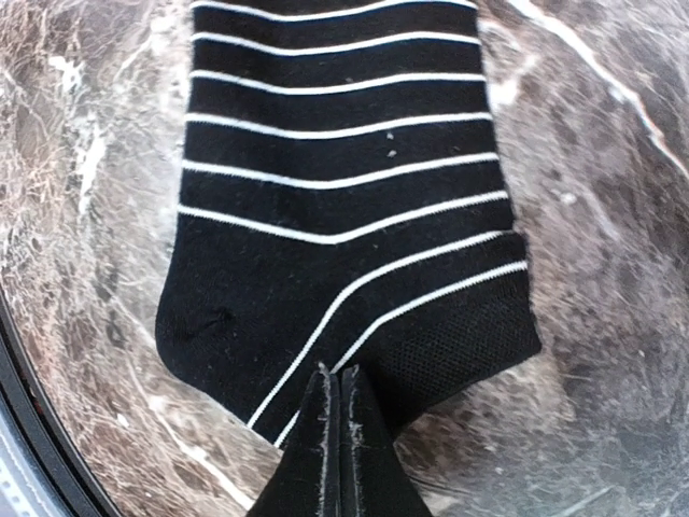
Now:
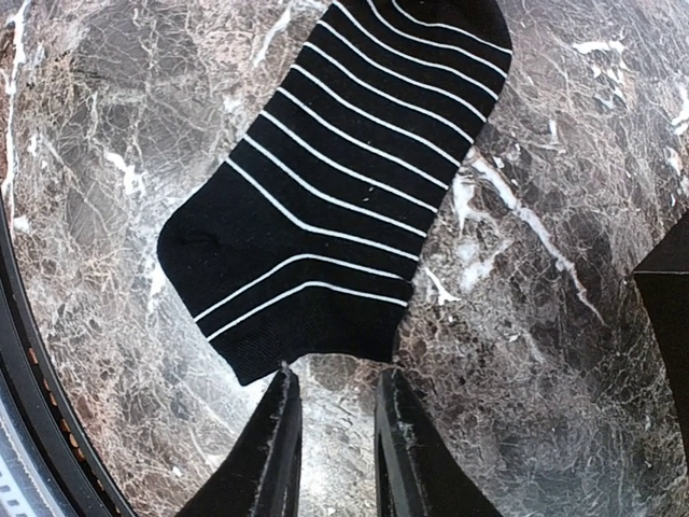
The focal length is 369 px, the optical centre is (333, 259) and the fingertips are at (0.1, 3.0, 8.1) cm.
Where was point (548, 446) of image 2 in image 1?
[635, 381]
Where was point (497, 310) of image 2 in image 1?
[537, 154]
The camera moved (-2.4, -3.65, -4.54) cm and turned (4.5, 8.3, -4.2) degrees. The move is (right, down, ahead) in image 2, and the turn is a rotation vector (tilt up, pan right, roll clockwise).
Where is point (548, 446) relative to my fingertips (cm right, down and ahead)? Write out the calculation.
Same point in image 1: (635, 381)
Lens distortion: too large to triangulate
Estimated depth ≈ 13.2 cm
Right of the camera ≈ 9.6 cm
Down from the camera ≈ 8.4 cm
From the fingertips = (right, down, depth) - fingertips = (9.6, 8.4, 13.2) - (0.1, 3.0, 8.1) = (9.5, 5.4, 5.1) cm
If I closed now, would that point be between the fingertips? no
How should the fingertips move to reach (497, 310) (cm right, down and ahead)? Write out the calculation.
Same point in image 1: (537, 154)
Lens distortion: too large to triangulate
Estimated depth ≈ 13.4 cm
Right of the camera ≈ 6.4 cm
Down from the camera ≈ 2.0 cm
From the fingertips = (right, down, depth) - fingertips = (6.4, 2.0, 13.4) - (0.1, 3.0, 8.1) = (6.3, -1.0, 5.3) cm
If I closed now, would that point be between the fingertips? no
